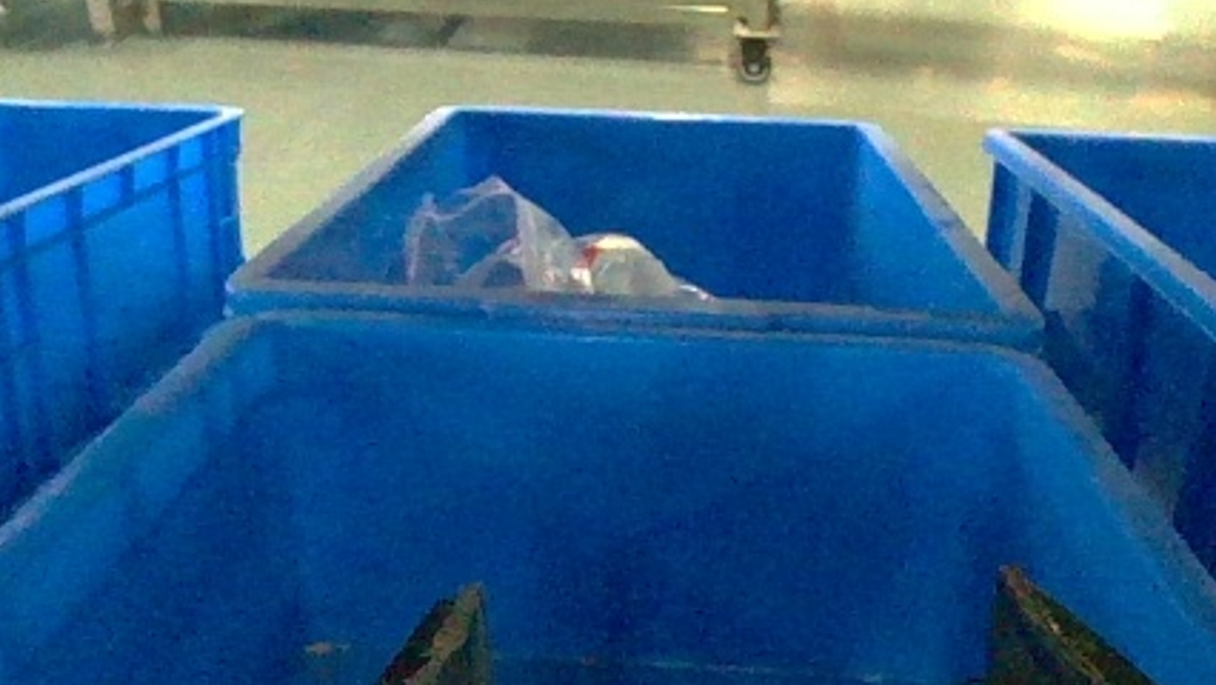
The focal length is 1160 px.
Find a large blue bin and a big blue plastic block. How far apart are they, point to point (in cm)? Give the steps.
Large blue bin: at (820, 198), depth ≈ 89.6 cm
Big blue plastic block: at (1183, 266), depth ≈ 56.7 cm
Offset in the image plane ≈ 15.2 cm
Depth offset = 89.6 - 56.7 = 32.9 cm
Distance = √(offset in the image plane² + depth offset²) = √(15.2² + 32.9²) = 36.2 cm
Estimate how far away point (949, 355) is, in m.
0.452
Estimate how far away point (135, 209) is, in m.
0.753
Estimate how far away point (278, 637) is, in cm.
48.1
